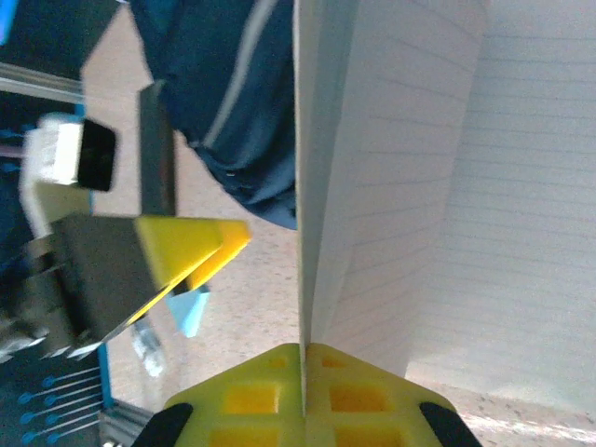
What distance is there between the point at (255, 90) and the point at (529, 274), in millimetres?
233 mm.

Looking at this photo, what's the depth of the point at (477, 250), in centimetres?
22.5 cm.

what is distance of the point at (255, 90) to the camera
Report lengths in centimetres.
29.2 cm.

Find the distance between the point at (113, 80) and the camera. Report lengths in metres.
0.675 m.

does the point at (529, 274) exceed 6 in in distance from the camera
Yep.

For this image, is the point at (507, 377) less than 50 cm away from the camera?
Yep.

